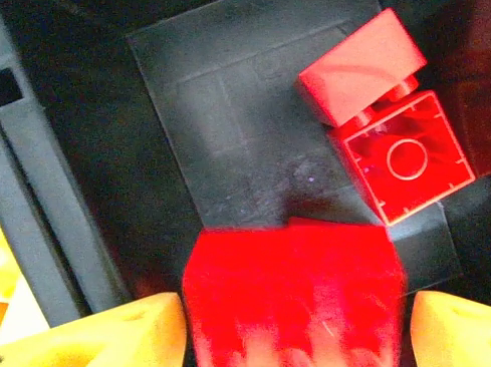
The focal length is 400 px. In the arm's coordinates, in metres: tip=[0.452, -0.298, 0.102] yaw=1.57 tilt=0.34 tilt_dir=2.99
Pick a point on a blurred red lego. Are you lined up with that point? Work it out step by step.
Blurred red lego: pixel (294, 303)
Spot straight below the gripper: (296, 313)
Gap right in the image ~ -0.001 m
Gap up in the image ~ 0.009 m
Image right, in the arm's axes = (cos(yaw), sin(yaw)) = (cos(1.57), sin(1.57)) = (0.001, 1.000)
Image up, in the arm's axes = (-sin(yaw), cos(yaw)) = (-1.000, 0.001)
Move = gap right * image right + gap up * image up = -0.001 * (0.001, 1.000) + 0.009 * (-1.000, 0.001) = (-0.009, -0.001) m
Target = tip + move = (0.452, -0.298) + (-0.009, -0.001) = (0.443, -0.299) m
Length of the move = sqrt((-0.009)**2 + (-0.001)**2) = 0.009 m
Lined up (within 0.02 m)? 0.009 < 0.02, so yes
